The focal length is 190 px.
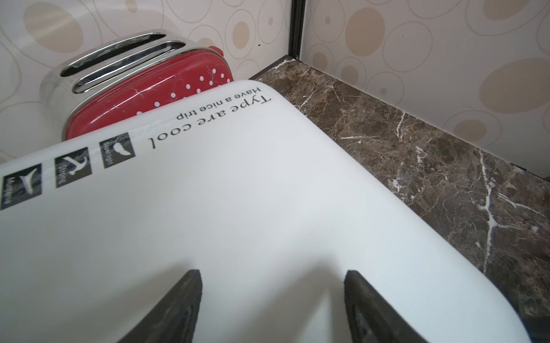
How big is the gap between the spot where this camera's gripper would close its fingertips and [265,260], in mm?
11

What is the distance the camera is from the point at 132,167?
0.447 feet

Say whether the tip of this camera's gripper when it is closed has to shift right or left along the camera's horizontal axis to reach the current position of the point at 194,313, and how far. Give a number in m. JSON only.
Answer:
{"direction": "left", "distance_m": 0.035}

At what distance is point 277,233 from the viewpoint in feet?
0.370

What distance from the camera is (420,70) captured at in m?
0.477

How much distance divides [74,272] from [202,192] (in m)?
0.073

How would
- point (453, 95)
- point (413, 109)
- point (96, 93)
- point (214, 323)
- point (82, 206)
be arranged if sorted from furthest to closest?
point (413, 109) → point (453, 95) → point (96, 93) → point (82, 206) → point (214, 323)

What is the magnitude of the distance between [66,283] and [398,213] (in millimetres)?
190

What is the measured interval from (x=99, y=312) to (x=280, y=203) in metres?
0.104

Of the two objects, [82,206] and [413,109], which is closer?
[82,206]

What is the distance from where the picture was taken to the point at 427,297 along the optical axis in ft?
0.319

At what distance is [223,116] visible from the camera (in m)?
0.169

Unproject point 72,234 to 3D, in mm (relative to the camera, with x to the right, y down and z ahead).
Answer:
(-115, 34, 111)

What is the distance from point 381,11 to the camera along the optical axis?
1.511 feet

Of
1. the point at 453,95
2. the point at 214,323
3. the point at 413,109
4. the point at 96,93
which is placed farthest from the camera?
the point at 413,109

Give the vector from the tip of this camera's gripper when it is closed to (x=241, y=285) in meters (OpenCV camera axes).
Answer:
(-0.016, 0.005, 0.004)

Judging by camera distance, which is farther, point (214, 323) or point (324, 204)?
point (324, 204)

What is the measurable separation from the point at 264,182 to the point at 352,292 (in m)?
0.075

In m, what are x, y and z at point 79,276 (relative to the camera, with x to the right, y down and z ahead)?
(-0.101, 0.052, 0.100)

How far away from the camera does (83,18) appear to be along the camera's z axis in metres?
0.289

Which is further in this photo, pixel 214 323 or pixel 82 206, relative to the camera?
pixel 82 206

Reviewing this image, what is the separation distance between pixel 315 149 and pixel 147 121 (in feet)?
0.470

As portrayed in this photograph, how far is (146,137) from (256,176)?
0.315 ft

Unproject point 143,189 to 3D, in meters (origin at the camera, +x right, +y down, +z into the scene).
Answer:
(-0.085, 0.011, 0.126)

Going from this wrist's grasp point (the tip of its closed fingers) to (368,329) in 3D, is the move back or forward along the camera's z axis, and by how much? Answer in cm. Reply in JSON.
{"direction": "back", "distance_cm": 1.9}

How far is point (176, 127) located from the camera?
16.0 cm

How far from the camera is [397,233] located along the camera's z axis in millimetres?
115
